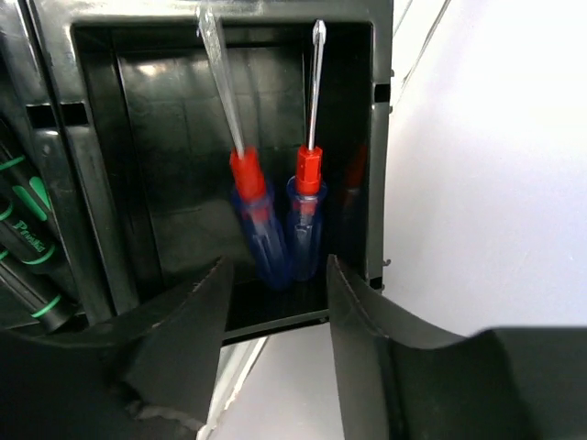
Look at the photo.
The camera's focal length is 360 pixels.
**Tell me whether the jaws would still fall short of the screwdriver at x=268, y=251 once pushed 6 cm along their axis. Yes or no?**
no

